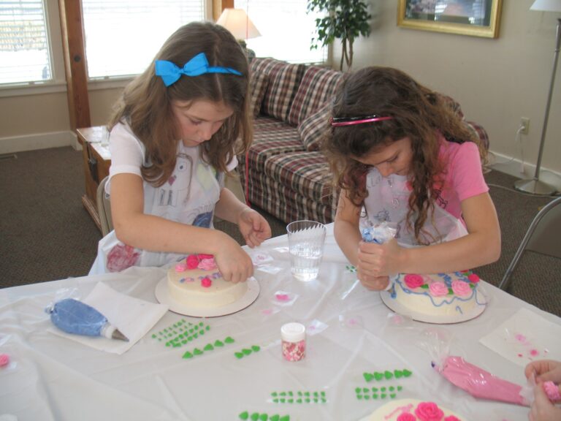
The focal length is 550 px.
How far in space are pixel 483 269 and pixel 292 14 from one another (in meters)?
3.77

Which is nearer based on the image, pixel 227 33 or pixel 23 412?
pixel 23 412

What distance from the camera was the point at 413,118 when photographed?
3.98 feet

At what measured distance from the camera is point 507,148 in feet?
14.0

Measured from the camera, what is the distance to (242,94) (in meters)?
1.31

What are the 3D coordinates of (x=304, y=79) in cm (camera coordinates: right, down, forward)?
(17, -92, 385)

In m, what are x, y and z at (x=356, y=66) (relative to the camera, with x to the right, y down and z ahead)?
(0.79, -1.50, 5.71)

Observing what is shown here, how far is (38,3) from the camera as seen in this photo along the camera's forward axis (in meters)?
4.49

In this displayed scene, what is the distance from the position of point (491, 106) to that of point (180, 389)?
3998 mm

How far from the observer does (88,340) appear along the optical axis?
1.06 metres

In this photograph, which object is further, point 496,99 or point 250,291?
point 496,99

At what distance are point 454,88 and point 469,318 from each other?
3.83m

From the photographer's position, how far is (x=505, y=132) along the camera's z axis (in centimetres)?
426

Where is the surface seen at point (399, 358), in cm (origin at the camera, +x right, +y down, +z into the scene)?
(22, 28, 103)

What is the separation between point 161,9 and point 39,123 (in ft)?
4.85

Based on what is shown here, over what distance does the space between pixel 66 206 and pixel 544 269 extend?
9.62 feet

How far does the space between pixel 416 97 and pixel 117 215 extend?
724 millimetres

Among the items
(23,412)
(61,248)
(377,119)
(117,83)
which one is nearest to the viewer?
(23,412)

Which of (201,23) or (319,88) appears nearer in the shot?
(201,23)

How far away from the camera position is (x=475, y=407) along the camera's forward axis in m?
0.92

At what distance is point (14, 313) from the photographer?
115 centimetres

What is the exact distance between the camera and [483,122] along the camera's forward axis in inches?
174

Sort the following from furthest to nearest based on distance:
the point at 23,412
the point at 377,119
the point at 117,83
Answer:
the point at 117,83 > the point at 377,119 > the point at 23,412
